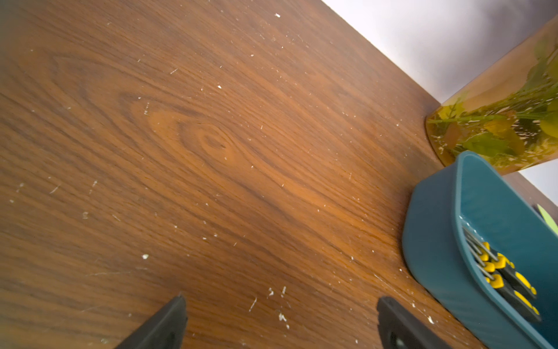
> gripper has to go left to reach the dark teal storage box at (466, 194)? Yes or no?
No.
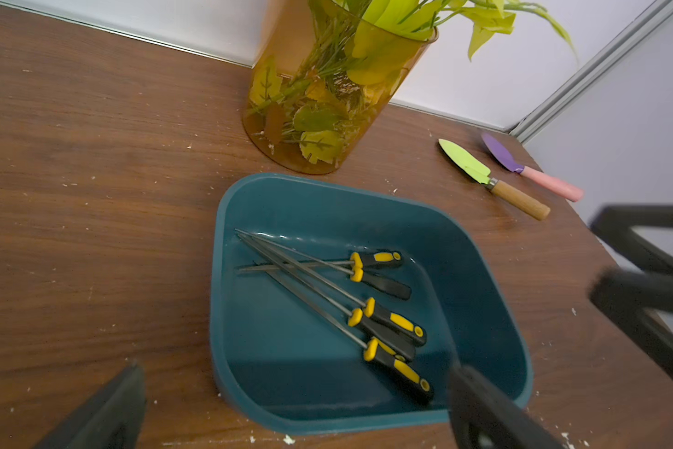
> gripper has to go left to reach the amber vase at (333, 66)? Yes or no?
No.
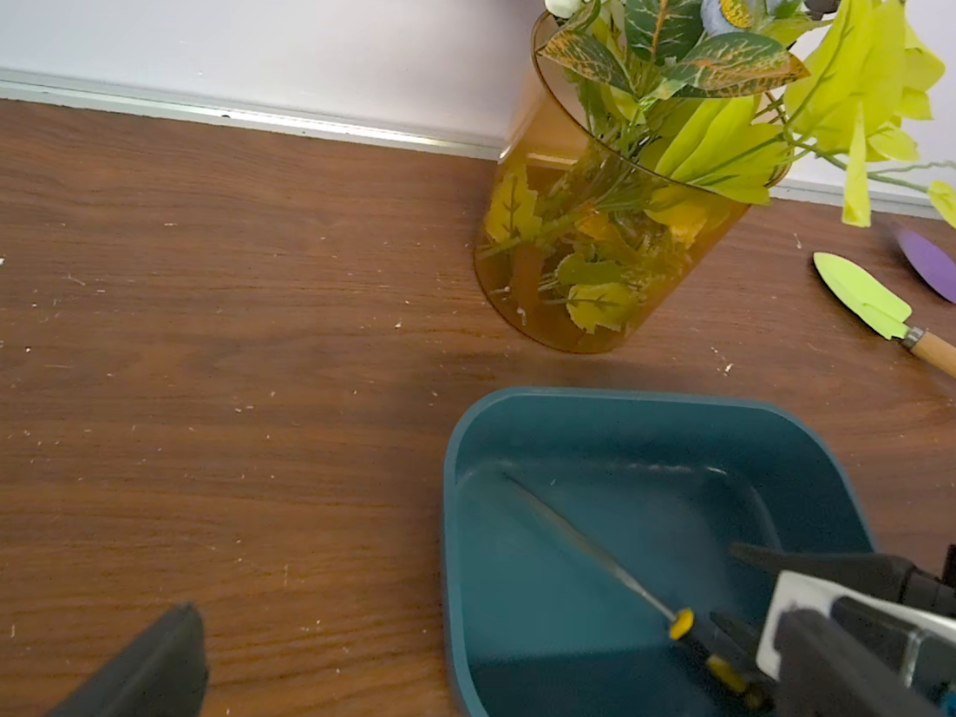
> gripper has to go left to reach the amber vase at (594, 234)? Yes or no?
No.
